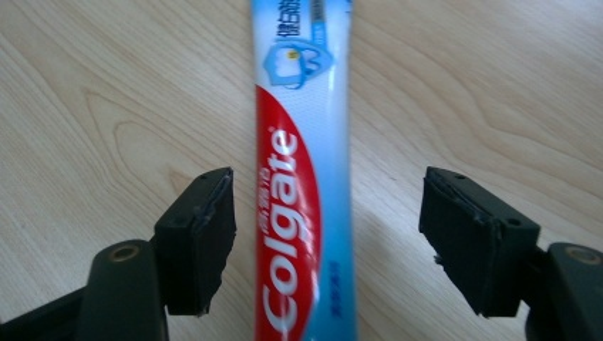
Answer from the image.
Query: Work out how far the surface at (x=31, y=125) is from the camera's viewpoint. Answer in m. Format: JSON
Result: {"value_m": 0.167}
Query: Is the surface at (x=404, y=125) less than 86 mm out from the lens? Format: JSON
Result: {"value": false}
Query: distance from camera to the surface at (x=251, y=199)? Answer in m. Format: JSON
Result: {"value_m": 0.151}
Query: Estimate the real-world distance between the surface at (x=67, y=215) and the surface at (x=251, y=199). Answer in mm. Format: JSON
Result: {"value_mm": 92}
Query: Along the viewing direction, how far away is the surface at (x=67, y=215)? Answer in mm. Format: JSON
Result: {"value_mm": 152}
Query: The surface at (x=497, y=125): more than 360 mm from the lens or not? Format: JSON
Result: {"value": false}
